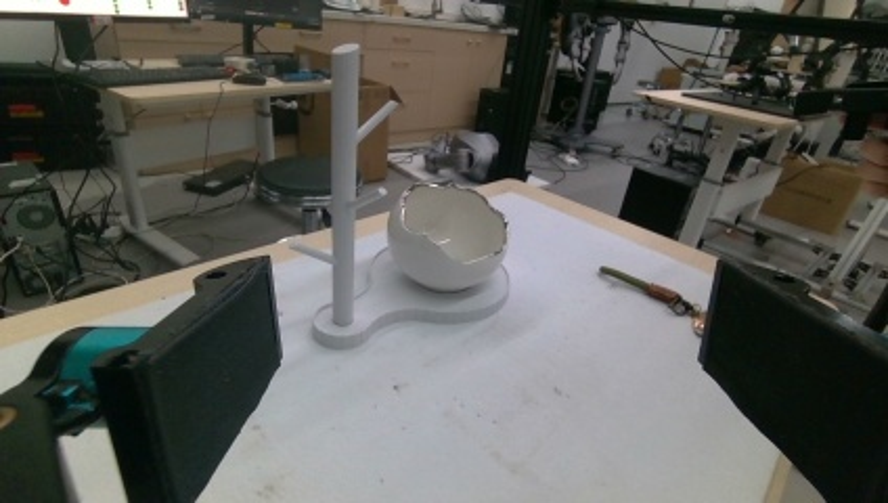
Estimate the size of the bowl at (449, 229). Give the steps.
True span ≈ 13.2 cm
Opposite edges: (388, 236), (507, 236)
Span in pixels = 507 - 388 = 119 px
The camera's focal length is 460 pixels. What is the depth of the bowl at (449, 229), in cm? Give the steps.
Depth = focal length × true span / span in pixels = 460 × 13.2 / 119 = 51.0 cm
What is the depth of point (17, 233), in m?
1.350
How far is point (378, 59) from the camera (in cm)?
291.2
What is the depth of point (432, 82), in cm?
327.9
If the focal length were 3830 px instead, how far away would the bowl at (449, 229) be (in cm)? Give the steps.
Depth = focal length × true span / span in pixels = 3830 × 13.2 / 119 = 424.8 cm
